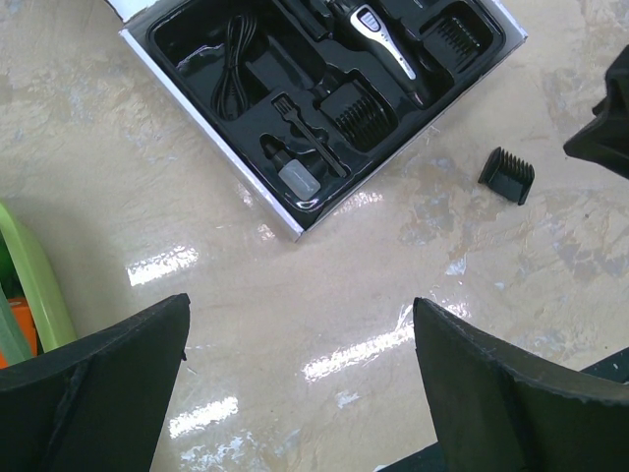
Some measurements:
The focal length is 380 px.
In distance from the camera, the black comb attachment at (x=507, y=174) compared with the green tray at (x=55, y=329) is farther.
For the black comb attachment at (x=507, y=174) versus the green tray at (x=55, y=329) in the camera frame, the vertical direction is up.
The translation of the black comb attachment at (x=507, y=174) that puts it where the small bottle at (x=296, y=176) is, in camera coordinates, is 0.203 meters left, 0.015 meters down and 0.074 meters back.
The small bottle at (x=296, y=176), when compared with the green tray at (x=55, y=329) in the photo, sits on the right.
